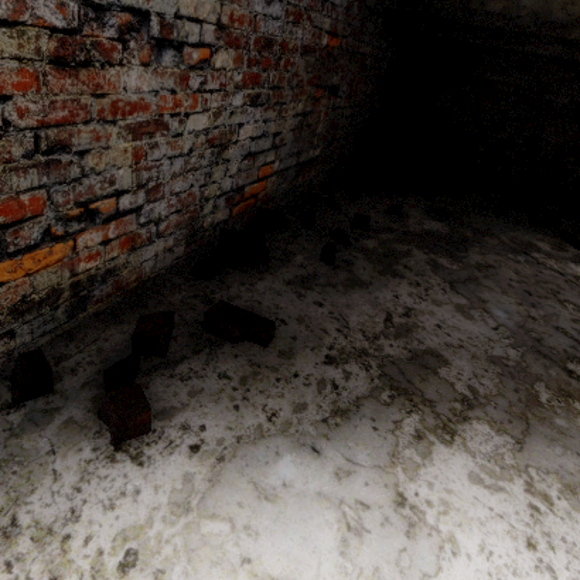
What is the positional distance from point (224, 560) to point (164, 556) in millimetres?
141

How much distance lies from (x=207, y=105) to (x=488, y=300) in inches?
74.9

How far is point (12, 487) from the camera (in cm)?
126

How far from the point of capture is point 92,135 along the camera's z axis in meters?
1.54

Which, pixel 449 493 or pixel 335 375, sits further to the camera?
pixel 335 375

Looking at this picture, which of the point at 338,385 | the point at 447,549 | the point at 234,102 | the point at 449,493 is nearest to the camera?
the point at 447,549

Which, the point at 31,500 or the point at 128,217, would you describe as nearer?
the point at 31,500

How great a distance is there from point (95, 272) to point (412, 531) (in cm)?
142

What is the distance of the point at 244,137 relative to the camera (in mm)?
2490

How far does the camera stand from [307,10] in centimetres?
261

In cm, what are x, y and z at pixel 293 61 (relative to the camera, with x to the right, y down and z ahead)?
(2, -144, 269)

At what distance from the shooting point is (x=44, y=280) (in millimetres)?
1615

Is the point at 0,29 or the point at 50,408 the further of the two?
the point at 50,408

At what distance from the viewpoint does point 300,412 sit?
1645 mm

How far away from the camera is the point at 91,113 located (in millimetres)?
1500

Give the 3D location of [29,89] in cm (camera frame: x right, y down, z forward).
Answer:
(-75, -58, 127)

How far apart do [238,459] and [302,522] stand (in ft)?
0.86

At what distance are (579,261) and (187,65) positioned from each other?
10.8 feet

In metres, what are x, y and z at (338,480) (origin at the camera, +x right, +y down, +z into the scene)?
(0.15, 0.56, 1.44)

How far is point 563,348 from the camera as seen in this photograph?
2.31 meters

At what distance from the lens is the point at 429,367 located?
1.99 metres

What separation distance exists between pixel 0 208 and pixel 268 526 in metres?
1.18

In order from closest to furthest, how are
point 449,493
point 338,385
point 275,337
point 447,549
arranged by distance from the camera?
point 447,549, point 449,493, point 338,385, point 275,337
